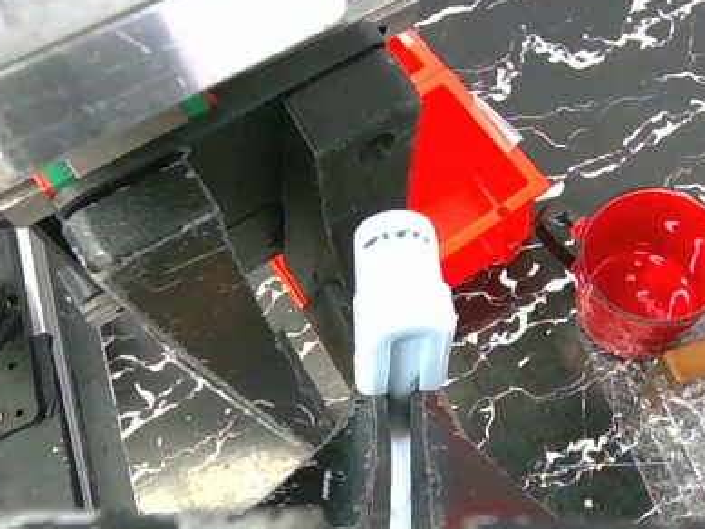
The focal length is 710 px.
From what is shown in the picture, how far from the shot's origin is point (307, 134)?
0.387 ft

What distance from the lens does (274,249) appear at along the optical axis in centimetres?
18.8

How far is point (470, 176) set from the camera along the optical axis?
546mm

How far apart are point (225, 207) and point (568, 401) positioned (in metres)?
0.372

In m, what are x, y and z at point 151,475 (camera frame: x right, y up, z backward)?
(-0.143, -0.151, -0.512)

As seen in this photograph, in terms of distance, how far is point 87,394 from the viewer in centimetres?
55.3

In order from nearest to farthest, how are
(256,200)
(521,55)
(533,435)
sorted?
(256,200)
(533,435)
(521,55)

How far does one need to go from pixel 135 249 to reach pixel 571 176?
469 millimetres

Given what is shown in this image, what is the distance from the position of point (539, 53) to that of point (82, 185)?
53.4cm

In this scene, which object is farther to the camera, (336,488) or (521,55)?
(521,55)

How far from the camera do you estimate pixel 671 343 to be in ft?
1.384

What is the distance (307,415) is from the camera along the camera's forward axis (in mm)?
162

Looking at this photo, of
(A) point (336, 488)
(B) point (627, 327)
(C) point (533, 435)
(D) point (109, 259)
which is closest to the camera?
(A) point (336, 488)

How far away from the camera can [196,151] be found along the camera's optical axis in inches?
4.71

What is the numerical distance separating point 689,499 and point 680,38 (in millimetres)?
361

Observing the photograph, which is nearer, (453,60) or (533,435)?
(533,435)

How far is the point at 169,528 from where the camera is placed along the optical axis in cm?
3.4

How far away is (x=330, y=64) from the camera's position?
120 millimetres

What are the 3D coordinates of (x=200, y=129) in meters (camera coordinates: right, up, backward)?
(-0.024, 0.021, -0.116)

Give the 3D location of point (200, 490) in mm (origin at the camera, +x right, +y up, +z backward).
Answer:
(-106, -158, -499)

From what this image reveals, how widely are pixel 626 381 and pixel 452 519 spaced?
424 mm

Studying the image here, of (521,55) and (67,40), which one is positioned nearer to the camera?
(67,40)

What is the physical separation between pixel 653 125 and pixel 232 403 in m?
0.379
